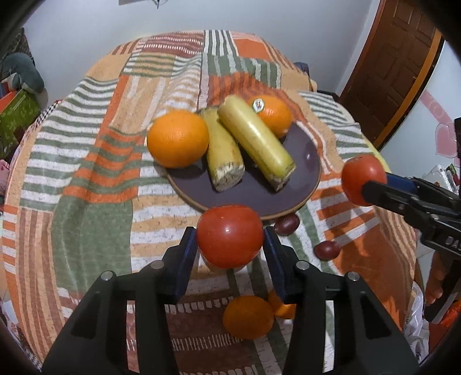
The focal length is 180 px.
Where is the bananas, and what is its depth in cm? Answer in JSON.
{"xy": [256, 141], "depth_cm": 17.3}
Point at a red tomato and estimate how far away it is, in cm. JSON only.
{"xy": [230, 236], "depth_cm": 10.0}
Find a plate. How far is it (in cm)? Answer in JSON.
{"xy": [302, 161], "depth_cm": 21.1}
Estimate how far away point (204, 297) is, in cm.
12.3
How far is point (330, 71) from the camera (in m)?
1.43
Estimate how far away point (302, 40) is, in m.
1.07
